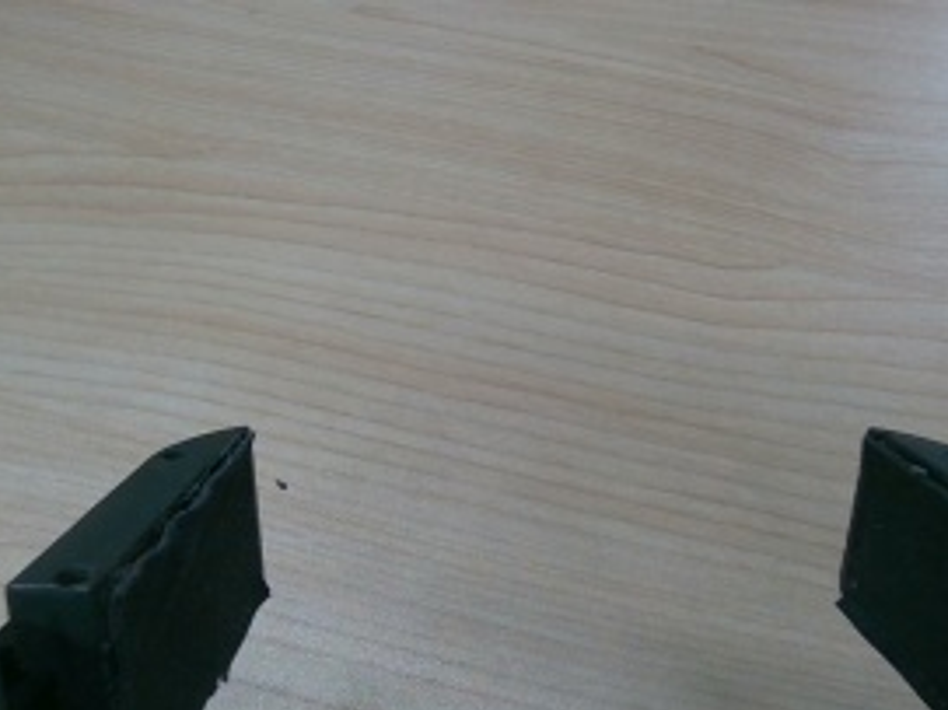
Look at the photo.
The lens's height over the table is 4.9 inches.
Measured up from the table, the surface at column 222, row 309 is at 0.0 inches.
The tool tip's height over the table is 1.1 inches.
